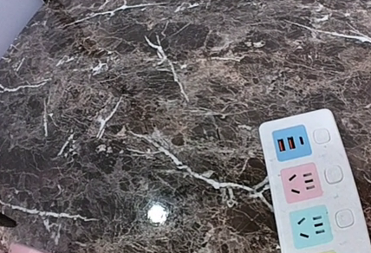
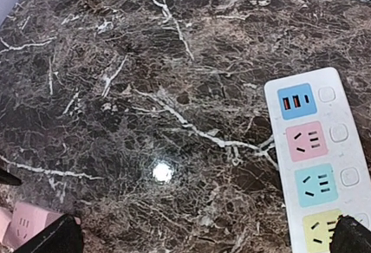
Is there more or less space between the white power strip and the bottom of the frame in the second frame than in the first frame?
more

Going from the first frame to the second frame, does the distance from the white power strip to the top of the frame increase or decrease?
decrease

